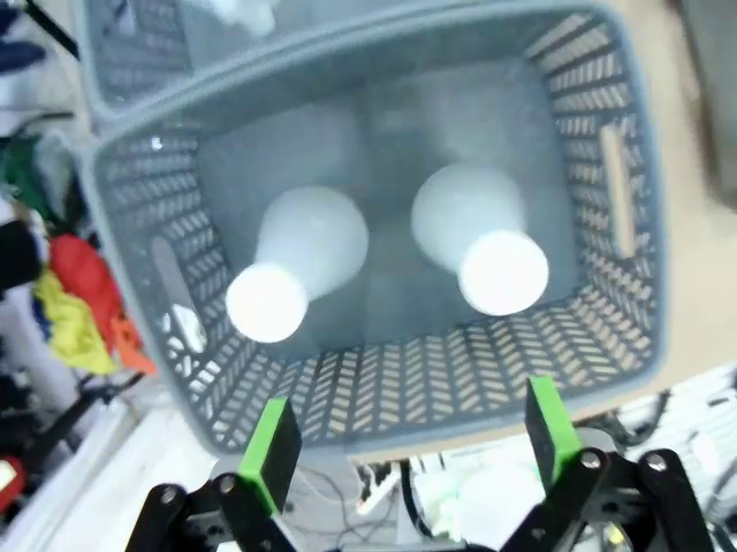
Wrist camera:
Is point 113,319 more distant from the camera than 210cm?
No
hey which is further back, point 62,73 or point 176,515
point 62,73
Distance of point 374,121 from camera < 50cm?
Yes
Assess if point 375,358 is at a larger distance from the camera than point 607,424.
No
